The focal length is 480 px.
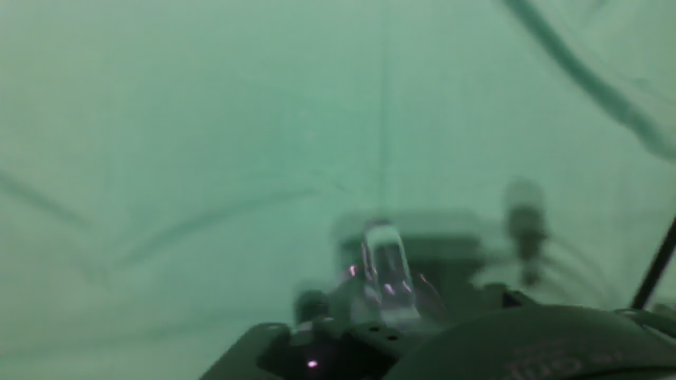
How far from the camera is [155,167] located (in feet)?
1.034

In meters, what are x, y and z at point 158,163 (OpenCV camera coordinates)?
(-0.122, -0.019, 0.315)

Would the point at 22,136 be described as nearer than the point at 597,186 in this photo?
Yes

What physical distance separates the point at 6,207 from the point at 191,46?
0.159 meters

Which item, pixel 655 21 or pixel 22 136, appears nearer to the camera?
pixel 22 136

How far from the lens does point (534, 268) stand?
33.5cm

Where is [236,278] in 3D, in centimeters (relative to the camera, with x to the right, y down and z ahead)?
(-7.3, 5.8, 32.3)

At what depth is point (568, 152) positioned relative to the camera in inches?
13.02

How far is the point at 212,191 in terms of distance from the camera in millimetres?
318

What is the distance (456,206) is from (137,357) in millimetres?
239

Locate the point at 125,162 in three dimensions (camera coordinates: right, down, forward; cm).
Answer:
(-14.4, -2.0, 31.4)

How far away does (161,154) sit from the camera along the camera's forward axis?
0.315 m

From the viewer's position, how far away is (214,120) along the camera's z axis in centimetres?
31.6

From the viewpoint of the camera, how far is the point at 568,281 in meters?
0.338

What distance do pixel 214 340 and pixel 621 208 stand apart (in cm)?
29.6

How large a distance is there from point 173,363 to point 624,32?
1.251 ft

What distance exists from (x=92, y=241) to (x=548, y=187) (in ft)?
1.016

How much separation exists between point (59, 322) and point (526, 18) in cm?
37.2

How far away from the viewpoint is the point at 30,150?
31.0cm

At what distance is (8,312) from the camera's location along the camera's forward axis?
31.7cm
